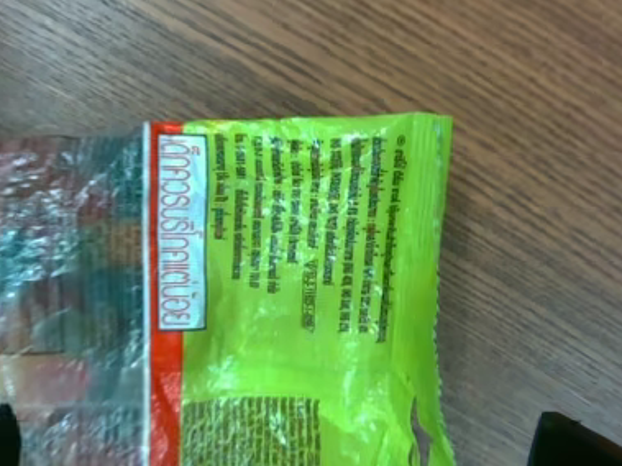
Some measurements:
Tell me the distance between the camera and the green snack packet at <164, 325>. Measure in millimeters. Format: JSON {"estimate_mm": 137}
Estimate depth: the spot at <409, 115>. Measure in millimeters. Format: JSON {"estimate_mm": 142}
distance from camera to the spot at <118, 156>? Measure in millimeters. Format: JSON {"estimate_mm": 138}
Camera distance of the spot at <347, 240>? Measure in millimeters. Format: JSON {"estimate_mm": 138}
Compute the depth of the spot at <571, 84> in camera coordinates. Measure in millimeters. Format: JSON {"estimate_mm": 155}
How far do you reckon the green snack packet at <164, 325> is from the spot at <118, 156>? Measure in millimeters. Format: JSON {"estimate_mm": 46}
Let me know the depth of the spot at <557, 28>. Measure in millimeters. Format: JSON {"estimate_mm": 153}
